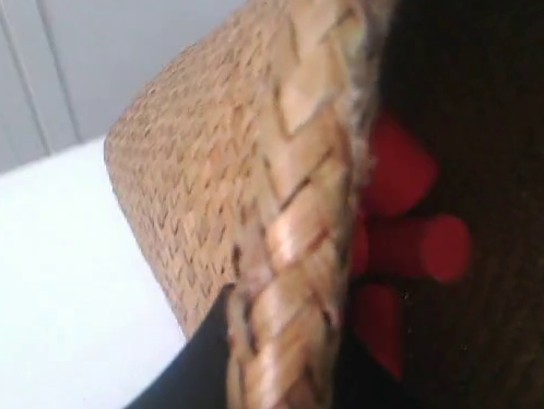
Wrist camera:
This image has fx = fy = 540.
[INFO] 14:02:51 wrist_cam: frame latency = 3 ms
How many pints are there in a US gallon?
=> There are 8 pints in a US gallon.
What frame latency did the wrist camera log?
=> 3 ms
camera to the pale wall seen at column 82, row 39 distance pls
Answer in centimeters.
=> About 59cm
How far back is the surface at column 3, row 116 relative to the surface at column 46, row 334, as seen by the camera, in centimeters?
=> About 11cm
I'm trying to tell which is farther from the camera, the surface at column 107, row 307 or the surface at column 44, row 191.
=> The surface at column 44, row 191
Let me know the depth of the surface at column 66, row 212. Answer in centimeters.
=> About 61cm
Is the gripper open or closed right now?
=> I can't tell, because the gripper's jaws aren't clearly visible in this photo.
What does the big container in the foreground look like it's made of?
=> It looks like it's made of a woven, straw-like plant fibre.
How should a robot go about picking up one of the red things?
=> It should reach in through the opening without catching the rim, then grip just one red piece gently and lift it straight out.
